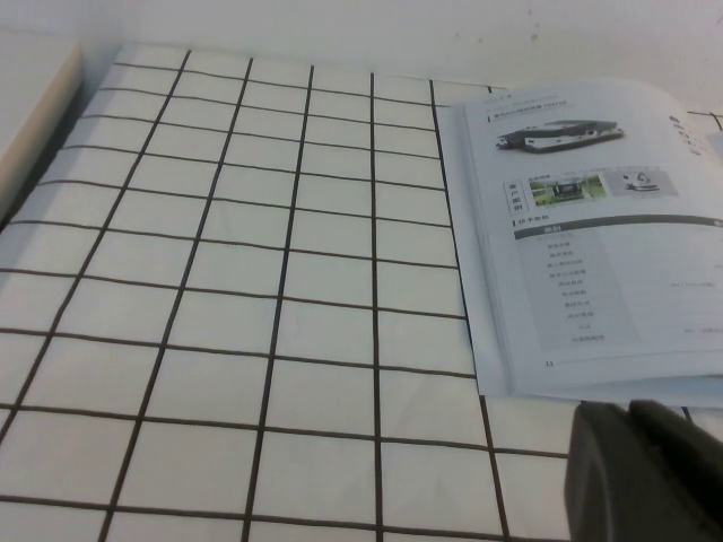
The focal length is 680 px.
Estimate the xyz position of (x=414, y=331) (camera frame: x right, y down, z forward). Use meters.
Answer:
(0.029, 0.027, 0.354)

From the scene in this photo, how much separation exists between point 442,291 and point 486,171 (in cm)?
12.2

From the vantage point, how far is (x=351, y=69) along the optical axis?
58.0 cm

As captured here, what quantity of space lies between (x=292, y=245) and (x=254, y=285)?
4.0 centimetres

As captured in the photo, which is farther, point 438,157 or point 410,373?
point 438,157

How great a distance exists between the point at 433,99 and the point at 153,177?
9.50 inches

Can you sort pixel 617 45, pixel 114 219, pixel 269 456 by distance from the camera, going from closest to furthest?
pixel 269 456 < pixel 114 219 < pixel 617 45

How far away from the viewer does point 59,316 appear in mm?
333

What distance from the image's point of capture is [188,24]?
0.564 m

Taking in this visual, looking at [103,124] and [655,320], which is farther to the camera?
[103,124]

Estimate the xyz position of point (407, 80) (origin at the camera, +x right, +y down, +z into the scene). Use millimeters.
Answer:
(42, -168, 577)

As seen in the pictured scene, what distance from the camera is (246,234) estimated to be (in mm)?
398

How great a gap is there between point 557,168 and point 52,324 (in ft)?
1.019

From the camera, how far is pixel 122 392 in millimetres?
304

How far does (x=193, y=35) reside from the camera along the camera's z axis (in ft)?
1.870

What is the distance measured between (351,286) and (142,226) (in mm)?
126

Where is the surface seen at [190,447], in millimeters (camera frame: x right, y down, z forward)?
(-70, 70, 287)

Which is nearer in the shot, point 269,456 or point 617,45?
point 269,456

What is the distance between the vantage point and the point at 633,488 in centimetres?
8.4

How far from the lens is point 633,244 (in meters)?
0.374

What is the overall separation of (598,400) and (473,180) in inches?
7.21

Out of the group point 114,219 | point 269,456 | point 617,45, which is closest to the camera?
point 269,456

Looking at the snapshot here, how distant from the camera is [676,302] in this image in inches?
13.37
